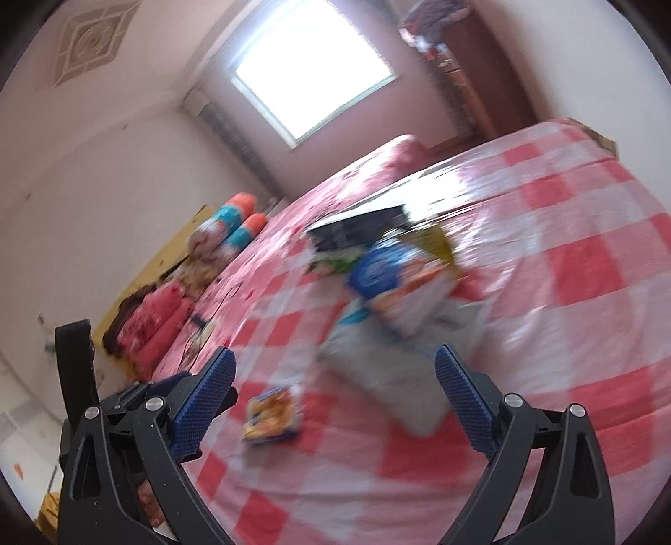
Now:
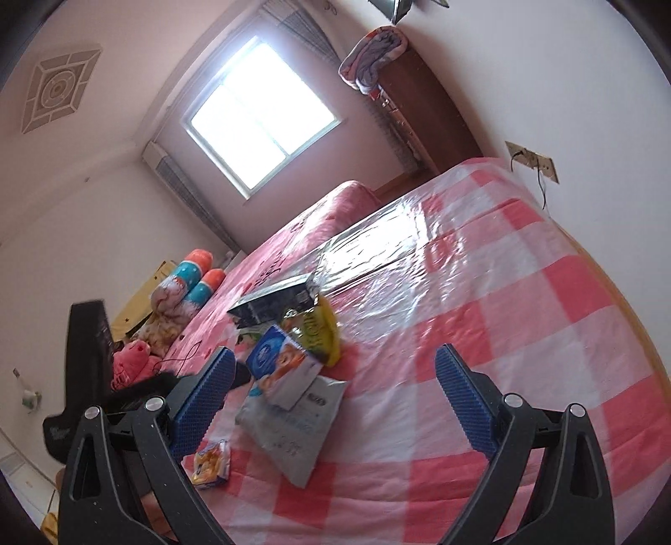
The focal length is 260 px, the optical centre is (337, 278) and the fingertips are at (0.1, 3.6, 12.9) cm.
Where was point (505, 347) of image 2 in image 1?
[634, 278]
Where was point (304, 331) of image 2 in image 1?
[422, 247]
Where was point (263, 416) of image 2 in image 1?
[369, 347]
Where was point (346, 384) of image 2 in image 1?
[484, 305]
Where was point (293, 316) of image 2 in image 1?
[400, 235]
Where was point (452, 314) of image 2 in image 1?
[579, 244]
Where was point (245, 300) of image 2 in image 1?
[329, 221]
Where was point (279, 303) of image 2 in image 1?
[373, 225]
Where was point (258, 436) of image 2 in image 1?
[360, 373]
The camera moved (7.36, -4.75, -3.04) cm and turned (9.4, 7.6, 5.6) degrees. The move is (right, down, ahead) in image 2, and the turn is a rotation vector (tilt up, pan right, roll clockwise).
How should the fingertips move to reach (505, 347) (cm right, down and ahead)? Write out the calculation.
Same point in image 1: (634, 278)
Lens distortion: too large to triangulate
Estimated depth ≈ 13.6 cm
Right of the camera ≈ 10.7 cm
Down from the camera ≈ 4.5 cm
Offset = (right, down, depth) - fingertips = (10.7, 4.5, 13.6) - (0.1, 3.6, 12.9) = (10.6, 0.9, 0.7) cm
If I closed now, would that point be between the fingertips? no
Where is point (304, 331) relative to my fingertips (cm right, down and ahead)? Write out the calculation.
Same point in image 1: (422, 247)
Lens distortion: small
Without the rotation = (422, 247) rotated by (-9.4, -7.6, -5.6) degrees = (383, 284)
Parallax in x = 383 - 304 = 79 px
Pixels from centre = 383 - 337 = 46 px
Depth = (focal length × move right - pixels from centre × move ahead) / parallax = (260 × 7.36 - 46 × (-3.04)) / 79 = (1913.6 - (-139.84)) / 79 = 2053.44 / 79 = 26.0 cm
Right of the camera ≈ -3.5 cm
Down from the camera ≈ 5.4 cm
Offset = (right, down, depth) - fingertips = (-3.5, 5.4, 26.0) - (0.1, 3.6, 12.9) = (-3.6, 1.8, 13.1) cm
If I closed now, would that point be between the fingertips? no
